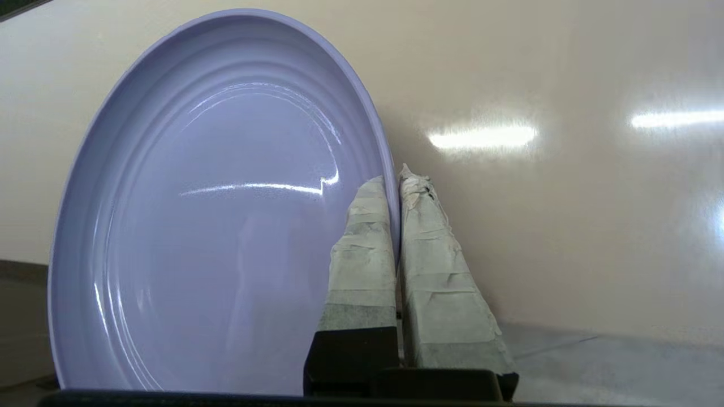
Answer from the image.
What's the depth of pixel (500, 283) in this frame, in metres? 0.177
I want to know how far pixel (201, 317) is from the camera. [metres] 0.171
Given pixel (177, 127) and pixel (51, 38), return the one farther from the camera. pixel (51, 38)
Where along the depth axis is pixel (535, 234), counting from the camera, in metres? 0.173
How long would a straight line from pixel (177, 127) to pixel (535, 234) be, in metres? 0.188
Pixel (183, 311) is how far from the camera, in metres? 0.175
